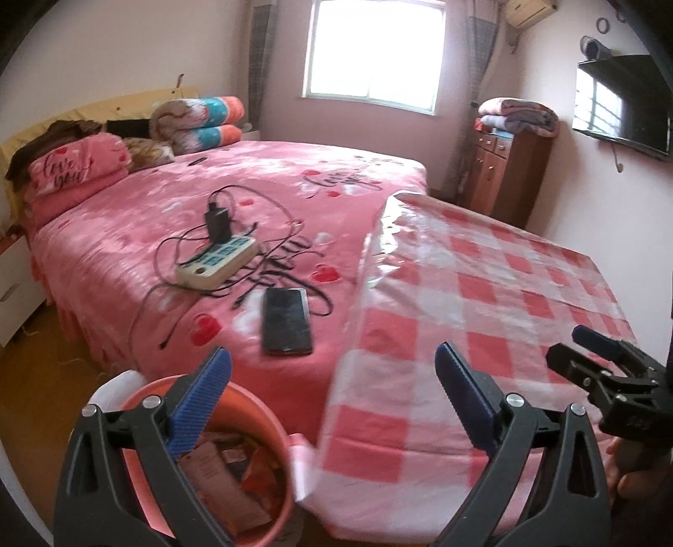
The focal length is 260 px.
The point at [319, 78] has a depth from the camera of 2.26 metres.
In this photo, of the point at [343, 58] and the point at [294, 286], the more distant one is the point at [343, 58].
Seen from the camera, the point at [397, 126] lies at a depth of 2.26 metres.
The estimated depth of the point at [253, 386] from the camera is 0.29 metres.
